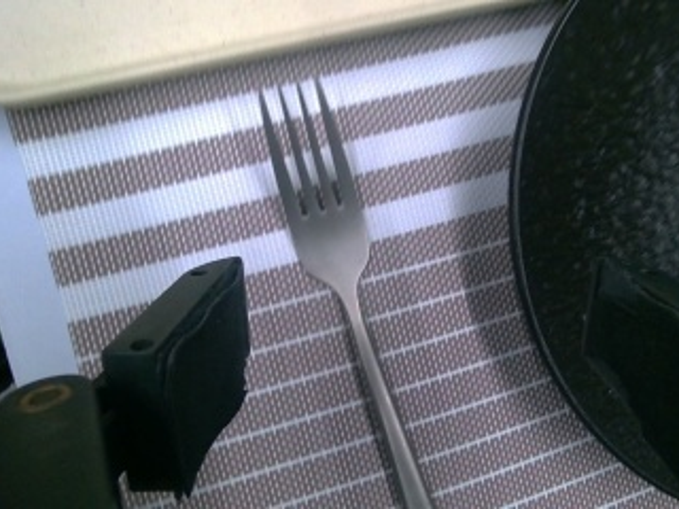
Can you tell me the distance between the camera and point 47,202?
14.7 cm

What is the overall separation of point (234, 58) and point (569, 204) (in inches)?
4.52

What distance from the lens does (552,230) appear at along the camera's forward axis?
0.14m

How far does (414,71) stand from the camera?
6.04 inches

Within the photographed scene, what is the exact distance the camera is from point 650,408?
0.08 metres

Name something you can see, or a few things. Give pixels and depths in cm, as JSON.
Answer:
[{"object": "fork", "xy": [336, 227], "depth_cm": 15.1}, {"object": "striped mat", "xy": [181, 160], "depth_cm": 14.9}]

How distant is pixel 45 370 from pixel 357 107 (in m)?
0.13

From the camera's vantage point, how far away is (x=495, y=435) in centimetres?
15.5

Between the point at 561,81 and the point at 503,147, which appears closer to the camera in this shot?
the point at 561,81

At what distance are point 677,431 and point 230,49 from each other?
148mm

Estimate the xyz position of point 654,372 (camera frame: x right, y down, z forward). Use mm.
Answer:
(54, 20, 75)

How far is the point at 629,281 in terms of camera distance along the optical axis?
8.1 cm

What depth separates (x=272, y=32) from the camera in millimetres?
149

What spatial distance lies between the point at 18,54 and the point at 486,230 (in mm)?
156

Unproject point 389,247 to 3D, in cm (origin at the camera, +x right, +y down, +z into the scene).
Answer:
(1.7, -0.2, 15.4)

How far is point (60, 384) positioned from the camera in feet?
0.22
